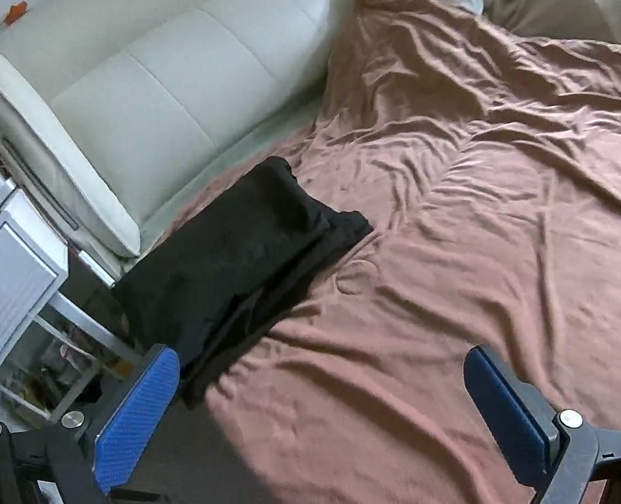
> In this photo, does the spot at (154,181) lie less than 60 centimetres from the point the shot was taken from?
nope
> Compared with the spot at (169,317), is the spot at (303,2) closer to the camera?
nope
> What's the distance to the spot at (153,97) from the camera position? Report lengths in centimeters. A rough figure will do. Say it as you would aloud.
seventy centimetres
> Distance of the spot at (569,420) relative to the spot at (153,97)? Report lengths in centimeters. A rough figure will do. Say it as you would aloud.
eighty-six centimetres
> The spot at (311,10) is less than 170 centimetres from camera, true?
yep
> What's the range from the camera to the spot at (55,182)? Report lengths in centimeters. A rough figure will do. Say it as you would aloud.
fifty-eight centimetres
